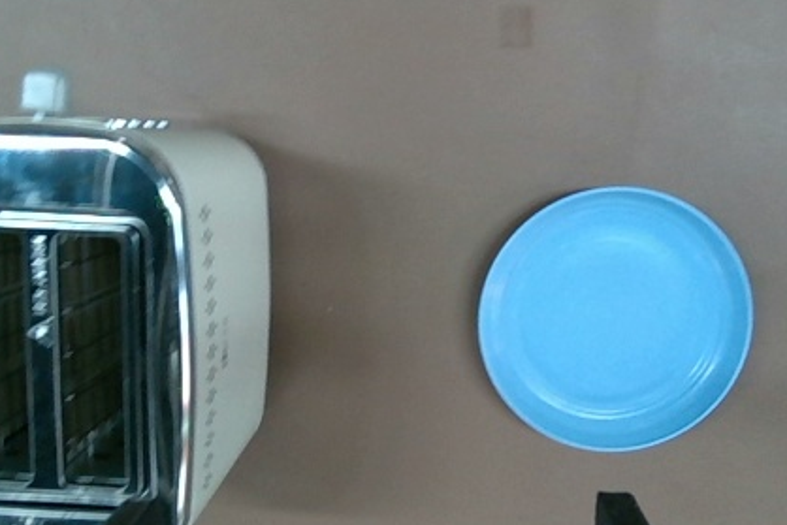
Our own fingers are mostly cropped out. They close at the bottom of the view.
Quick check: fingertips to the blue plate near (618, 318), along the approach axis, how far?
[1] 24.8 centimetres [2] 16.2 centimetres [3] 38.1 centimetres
[3]
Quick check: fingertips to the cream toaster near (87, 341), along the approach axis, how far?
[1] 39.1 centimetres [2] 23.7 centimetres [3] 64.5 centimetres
[2]
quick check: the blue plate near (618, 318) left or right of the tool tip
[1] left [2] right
[2]
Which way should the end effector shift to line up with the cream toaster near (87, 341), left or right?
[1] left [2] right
[1]
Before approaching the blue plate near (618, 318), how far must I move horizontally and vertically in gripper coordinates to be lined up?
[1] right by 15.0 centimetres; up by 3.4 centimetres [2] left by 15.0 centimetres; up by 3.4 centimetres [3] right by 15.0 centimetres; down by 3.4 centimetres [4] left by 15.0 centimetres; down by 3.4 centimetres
[3]
